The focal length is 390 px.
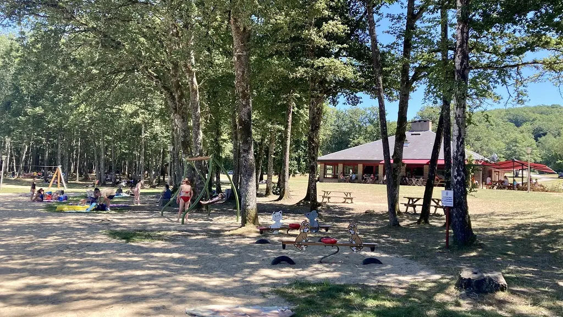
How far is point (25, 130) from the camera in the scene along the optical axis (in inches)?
1361

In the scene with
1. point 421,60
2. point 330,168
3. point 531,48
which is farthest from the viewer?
point 330,168

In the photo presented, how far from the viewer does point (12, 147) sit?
4603 centimetres

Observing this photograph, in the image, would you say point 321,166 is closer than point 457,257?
No

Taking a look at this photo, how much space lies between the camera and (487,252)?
27.6 feet

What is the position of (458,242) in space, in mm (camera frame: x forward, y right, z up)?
(8906, 4064, -1934)

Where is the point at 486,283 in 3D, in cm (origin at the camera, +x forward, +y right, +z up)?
(543, 287, -174)

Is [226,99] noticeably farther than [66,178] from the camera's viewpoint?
No

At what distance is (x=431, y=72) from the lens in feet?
35.6

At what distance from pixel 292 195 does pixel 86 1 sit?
1751 centimetres

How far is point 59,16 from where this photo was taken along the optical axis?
12.3m

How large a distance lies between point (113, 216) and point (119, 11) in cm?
731

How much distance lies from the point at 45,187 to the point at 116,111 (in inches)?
329

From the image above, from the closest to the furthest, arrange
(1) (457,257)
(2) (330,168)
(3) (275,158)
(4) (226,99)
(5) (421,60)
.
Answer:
1. (1) (457,257)
2. (5) (421,60)
3. (4) (226,99)
4. (3) (275,158)
5. (2) (330,168)

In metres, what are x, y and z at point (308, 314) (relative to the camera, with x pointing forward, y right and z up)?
(4.52, 0.31, -1.81)

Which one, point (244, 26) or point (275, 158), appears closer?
point (244, 26)

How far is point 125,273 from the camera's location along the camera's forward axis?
20.6 ft

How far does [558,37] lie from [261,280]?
33.7 feet

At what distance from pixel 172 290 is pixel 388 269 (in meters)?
3.81

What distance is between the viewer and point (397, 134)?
46.5 ft

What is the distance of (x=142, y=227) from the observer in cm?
1188

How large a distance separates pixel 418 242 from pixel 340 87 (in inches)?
330

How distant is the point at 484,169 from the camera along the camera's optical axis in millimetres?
37812
